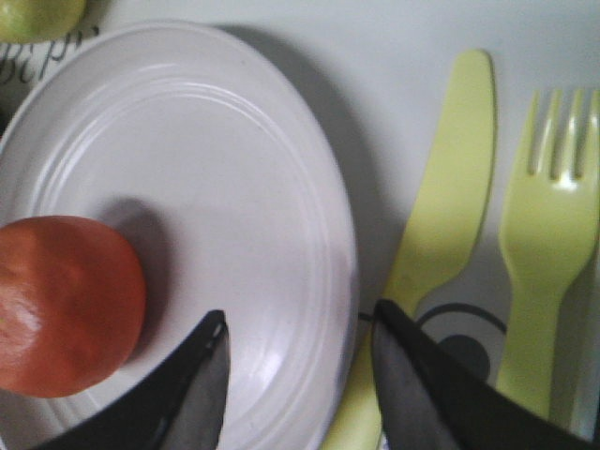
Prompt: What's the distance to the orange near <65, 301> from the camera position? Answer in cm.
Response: 15.9

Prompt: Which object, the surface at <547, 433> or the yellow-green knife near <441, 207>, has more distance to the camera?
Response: yellow-green knife near <441, 207>

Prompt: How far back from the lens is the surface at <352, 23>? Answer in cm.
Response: 17.5

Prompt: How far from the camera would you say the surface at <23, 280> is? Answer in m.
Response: 0.156

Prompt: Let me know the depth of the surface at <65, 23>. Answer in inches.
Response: 9.1

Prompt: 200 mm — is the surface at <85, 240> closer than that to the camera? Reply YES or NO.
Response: YES

